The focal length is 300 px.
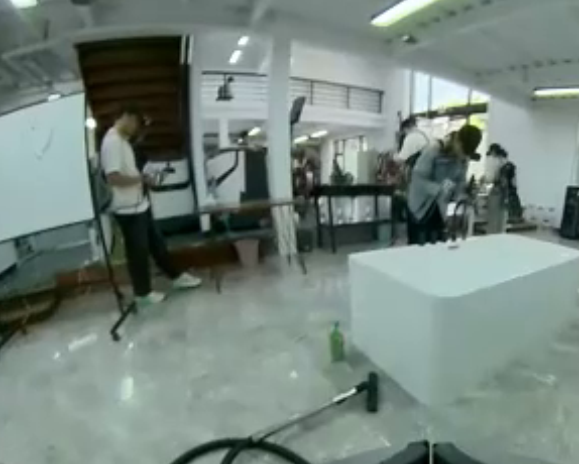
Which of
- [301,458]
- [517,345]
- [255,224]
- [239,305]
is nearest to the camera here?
[301,458]

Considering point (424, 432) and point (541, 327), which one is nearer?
point (424, 432)

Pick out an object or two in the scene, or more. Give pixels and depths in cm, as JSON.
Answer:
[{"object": "large white block", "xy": [465, 307], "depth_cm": 104.2}]

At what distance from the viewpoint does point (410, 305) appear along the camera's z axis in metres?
1.189

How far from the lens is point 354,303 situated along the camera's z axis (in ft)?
5.666

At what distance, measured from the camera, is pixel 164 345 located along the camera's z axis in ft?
7.076

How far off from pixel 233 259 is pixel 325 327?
2162mm

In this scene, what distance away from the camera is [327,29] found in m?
3.754

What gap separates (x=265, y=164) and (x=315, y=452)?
12.105 ft

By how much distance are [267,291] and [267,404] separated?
5.013ft

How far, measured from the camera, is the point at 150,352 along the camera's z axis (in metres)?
2.091

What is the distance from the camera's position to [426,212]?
2.261 metres

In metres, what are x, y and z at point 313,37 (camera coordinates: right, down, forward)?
(0.128, -2.426, 3.770)

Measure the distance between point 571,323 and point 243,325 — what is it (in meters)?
2.508

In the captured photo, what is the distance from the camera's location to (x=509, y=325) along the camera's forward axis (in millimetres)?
1176

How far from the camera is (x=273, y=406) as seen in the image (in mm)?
1396

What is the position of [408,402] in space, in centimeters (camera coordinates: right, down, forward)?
(50.5, 80.1, 121.5)

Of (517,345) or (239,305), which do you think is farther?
(239,305)
